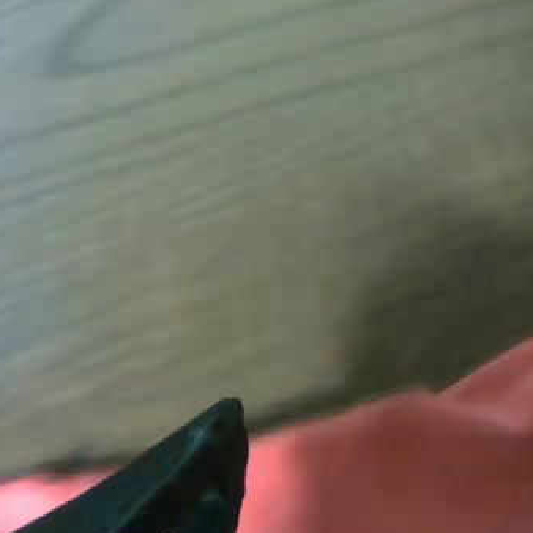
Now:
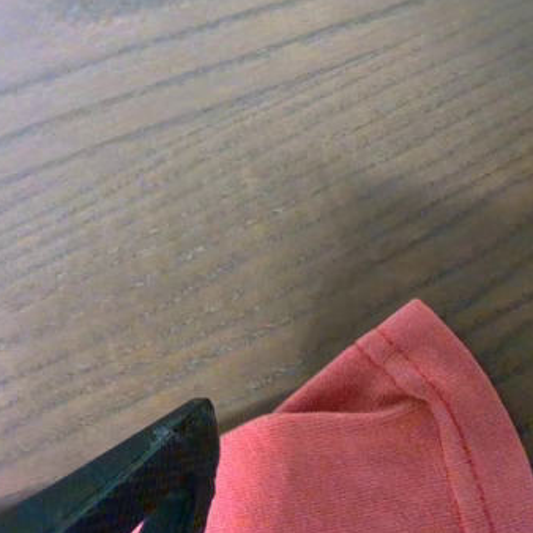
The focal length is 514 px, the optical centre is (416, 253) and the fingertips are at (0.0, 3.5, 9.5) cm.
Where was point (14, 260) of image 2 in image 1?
[168, 211]
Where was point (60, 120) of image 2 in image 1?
[212, 82]
